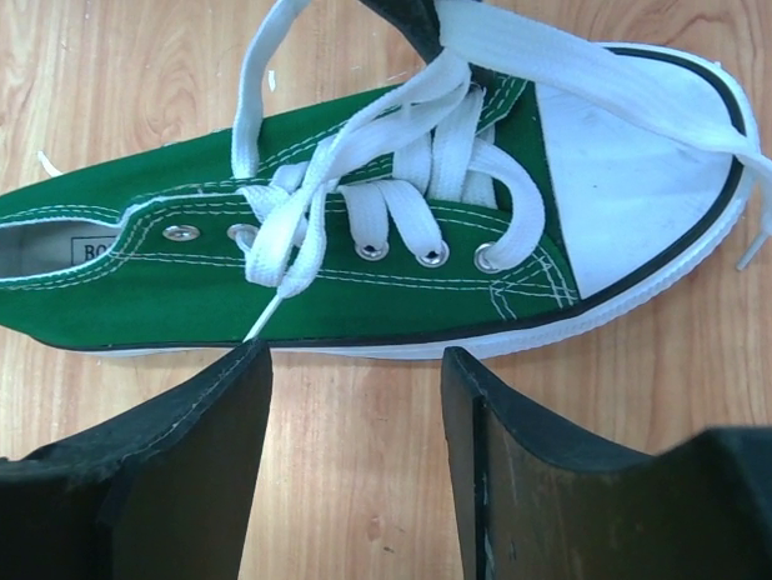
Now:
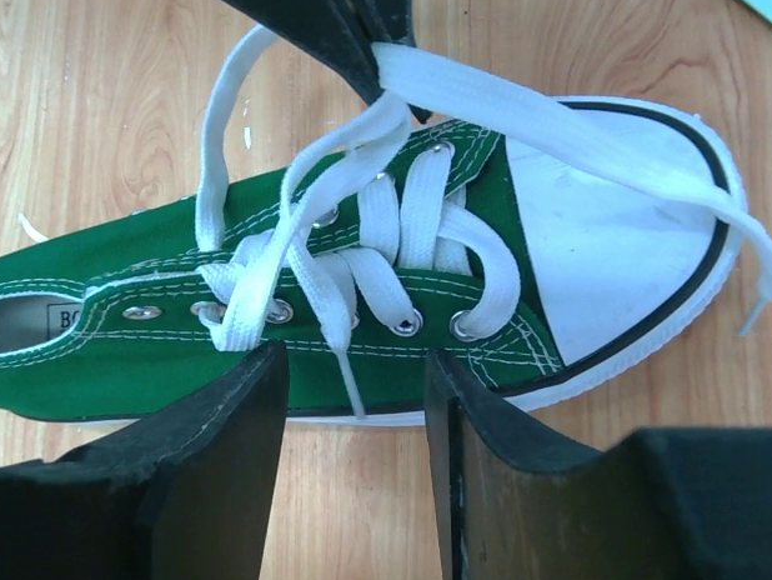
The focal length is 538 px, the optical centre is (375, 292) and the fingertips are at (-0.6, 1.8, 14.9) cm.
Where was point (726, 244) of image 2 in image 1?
[738, 188]
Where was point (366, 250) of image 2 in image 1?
[399, 182]
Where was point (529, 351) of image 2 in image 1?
[548, 284]
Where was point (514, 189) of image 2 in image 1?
[541, 127]
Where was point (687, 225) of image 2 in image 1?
[705, 165]
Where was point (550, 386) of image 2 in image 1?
[565, 319]
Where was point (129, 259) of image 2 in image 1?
[164, 185]
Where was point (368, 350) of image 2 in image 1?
[394, 280]
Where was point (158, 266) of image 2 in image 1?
[199, 187]
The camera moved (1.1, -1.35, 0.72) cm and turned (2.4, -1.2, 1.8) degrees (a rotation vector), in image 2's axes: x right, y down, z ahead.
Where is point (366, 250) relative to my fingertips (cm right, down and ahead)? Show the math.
Same point in image 1: (399, 182)
Lens distortion: small
Corrected for the turn = (399, 182) rotated by (-2.4, 1.2, -1.8) degrees = (407, 204)
Parallax in y = 204 − 250 = -46 px
Pixels from centre = 204 − 292 = -88 px
Depth = (focal length × move down − pixels from centre × move ahead) ÷ parallax = (538 × (-1.35) − (-88) × 0.72) ÷ (-46) = (-726.3 − (-63.36)) ÷ (-46) = -662.94 ÷ (-46) = 14.4 cm
Right of the camera = (x − centre x) × depth ÷ focal length = (366 − 375) × 14.4 ÷ 538 = -0.2 cm
Down from the camera = (y − centre y) × depth ÷ focal length = (250 − 292) × 14.4 ÷ 538 = -1.1 cm
Offset = (right, down, depth) − fingertips = (-0.2, -1.1, 14.4) − (-0.6, 1.8, 14.9) = (0.4, -2.9, -0.5) cm
Between the fingers? no
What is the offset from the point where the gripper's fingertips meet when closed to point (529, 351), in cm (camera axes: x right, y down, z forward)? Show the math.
Same point in image 1: (548, 284)
Lens distortion: small
Corrected for the turn = (548, 284) rotated by (-2.4, 1.2, -1.8) degrees = (561, 301)
Parallax in y = 301 − 351 = -50 px
Pixels from centre = 301 − 292 = 9 px
Depth = (focal length × move down − pixels from centre × move ahead) ÷ parallax = (538 × (-1.35) − 9 × 0.72) ÷ (-50) = (-726.3 − 6.48) ÷ (-50) = -732.78 ÷ (-50) = 14.7 cm
Right of the camera = (x − centre x) × depth ÷ focal length = (529 − 375) × 14.7 ÷ 538 = 4.2 cm
Down from the camera = (y − centre y) × depth ÷ focal length = (351 − 292) × 14.7 ÷ 538 = 1.6 cm
Offset = (right, down, depth) − fingertips = (4.2, 1.6, 14.7) − (-0.6, 1.8, 14.9) = (4.8, -0.2, -0.2) cm
Between the fingers? maybe
